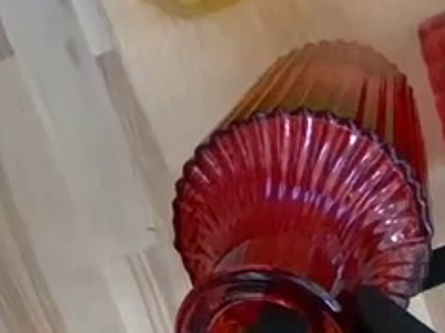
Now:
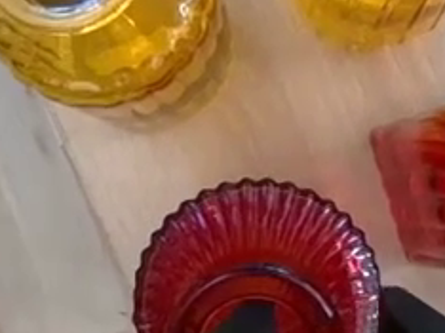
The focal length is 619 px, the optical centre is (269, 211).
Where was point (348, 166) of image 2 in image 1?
[395, 59]
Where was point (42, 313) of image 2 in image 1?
[72, 226]
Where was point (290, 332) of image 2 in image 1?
moved
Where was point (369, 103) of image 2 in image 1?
out of view
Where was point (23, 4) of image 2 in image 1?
out of view
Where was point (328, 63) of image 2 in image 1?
out of view
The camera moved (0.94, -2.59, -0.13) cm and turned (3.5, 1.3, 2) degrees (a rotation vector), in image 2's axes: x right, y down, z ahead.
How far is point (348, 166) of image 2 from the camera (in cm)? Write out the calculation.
Match in image 1: (395, 59)
Lens distortion: small
Without the rotation = (395, 59) rotated by (-3.5, -1.3, -2) degrees = (374, 95)
Disparity in y = 95 - 166 = -71 px
Pixels from centre = 95 - 211 = -116 px
Depth = (focal length × move down - pixels from centre × move ahead) / disparity = (619 × (-2.59) - (-116) × (-0.13)) / (-71) = (-1603.21 - 15.08) / (-71) = -1618.29 / (-71) = 22.8 cm
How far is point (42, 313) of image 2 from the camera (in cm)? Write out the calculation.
Match in image 1: (72, 226)
Lens distortion: small
Without the rotation = (72, 226) rotated by (-3.5, -1.3, -2) degrees = (57, 271)
Disparity in y = 271 - 313 = -42 px
Pixels from centre = 271 - 211 = 60 px
Depth = (focal length × move down - pixels from centre × move ahead) / disparity = (619 × (-2.59) - 60 × (-0.13)) / (-42) = (-1603.21 - (-7.8)) / (-42) = -1595.41 / (-42) = 38.0 cm
